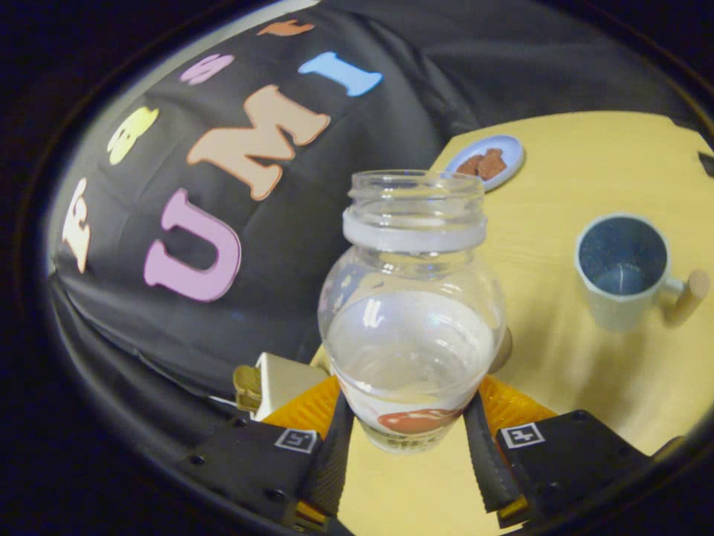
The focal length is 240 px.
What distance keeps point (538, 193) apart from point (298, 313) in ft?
2.203

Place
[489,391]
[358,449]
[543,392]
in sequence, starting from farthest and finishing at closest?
[358,449], [543,392], [489,391]

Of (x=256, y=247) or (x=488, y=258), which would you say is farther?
(x=256, y=247)

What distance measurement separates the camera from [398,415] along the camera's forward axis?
2.94 inches

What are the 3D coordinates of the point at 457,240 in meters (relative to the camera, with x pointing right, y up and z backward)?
(0.026, 0.009, -0.059)

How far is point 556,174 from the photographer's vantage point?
26.0cm

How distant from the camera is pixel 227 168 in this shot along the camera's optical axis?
1.799ft

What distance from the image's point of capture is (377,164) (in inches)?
26.39

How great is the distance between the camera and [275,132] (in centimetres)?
56.3

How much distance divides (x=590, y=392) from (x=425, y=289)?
0.720 ft

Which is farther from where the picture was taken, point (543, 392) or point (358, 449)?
point (358, 449)

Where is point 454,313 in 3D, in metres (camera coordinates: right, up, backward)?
(0.027, -0.015, -0.064)

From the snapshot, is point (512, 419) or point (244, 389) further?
point (244, 389)

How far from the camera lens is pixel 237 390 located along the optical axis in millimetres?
338

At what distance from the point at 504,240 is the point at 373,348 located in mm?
316

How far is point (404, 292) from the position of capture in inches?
2.63

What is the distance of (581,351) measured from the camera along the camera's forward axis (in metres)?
0.141

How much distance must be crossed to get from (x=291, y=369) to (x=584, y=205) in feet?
1.842

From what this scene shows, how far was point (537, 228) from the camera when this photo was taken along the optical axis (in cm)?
25.8

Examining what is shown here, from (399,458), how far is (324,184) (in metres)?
0.710

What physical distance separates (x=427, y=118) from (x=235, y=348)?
3.458 feet

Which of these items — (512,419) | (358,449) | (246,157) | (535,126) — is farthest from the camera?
(246,157)

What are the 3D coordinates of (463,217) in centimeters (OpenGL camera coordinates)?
(2.8, 1.6, -5.9)
